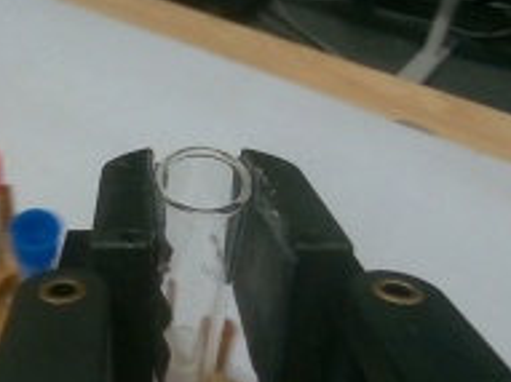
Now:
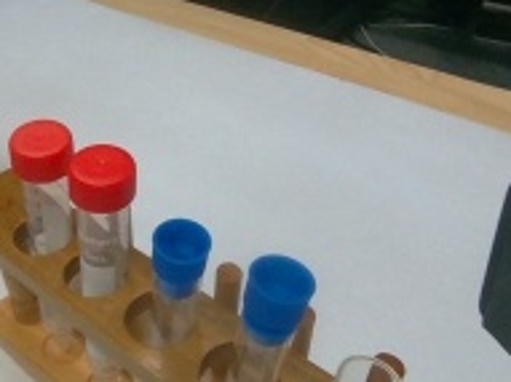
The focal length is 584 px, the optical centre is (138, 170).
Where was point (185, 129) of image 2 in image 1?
[81, 109]
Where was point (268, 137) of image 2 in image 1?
[158, 116]
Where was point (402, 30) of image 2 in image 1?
[312, 2]
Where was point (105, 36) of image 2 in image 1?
[7, 12]
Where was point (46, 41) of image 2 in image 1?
out of view
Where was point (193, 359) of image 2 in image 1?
hidden
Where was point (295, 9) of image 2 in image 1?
out of view
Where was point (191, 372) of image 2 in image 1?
hidden
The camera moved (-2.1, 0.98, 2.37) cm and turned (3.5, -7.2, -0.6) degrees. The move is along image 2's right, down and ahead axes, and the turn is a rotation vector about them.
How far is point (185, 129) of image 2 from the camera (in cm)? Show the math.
Same point in image 1: (81, 109)
Lens distortion: small
With the camera's turn undone = (81, 109) rotated by (-3.5, 7.2, 0.6) degrees = (155, 145)
Parallax in x = 155 - 185 = -30 px
Pixels from centre = 155 - 138 = 17 px
Depth = (focal length × move right - pixels from centre × move ahead) / parallax = (584 × (-2.1) - 17 × 2.37) / (-30) = (-1226.4 - 40.29) / (-30) = -1266.69 / (-30) = 42.2 cm
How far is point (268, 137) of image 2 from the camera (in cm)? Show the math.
Same point in image 1: (158, 116)
Lens distortion: small
With the camera's turn undone = (158, 116) rotated by (-3.5, 7.2, 0.6) degrees = (232, 152)
Parallax in x = 232 - 268 = -36 px
Pixels from centre = 232 - 138 = 94 px
Depth = (focal length × move right - pixels from centre × move ahead) / parallax = (584 × (-2.1) - 94 × 2.37) / (-36) = (-1226.4 - 222.78) / (-36) = -1449.18 / (-36) = 40.3 cm
